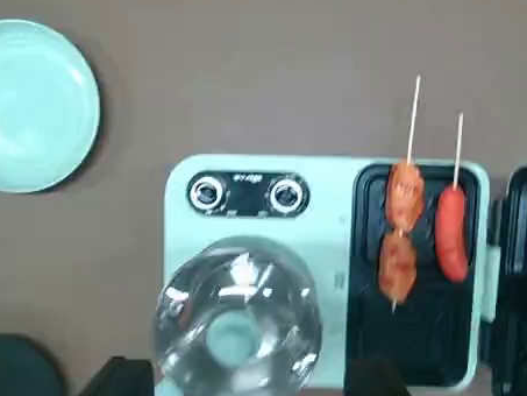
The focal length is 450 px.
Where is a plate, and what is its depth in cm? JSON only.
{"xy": [14, 96], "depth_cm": 54.3}
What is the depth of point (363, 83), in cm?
53.3
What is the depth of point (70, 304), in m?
0.567
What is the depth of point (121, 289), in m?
0.564
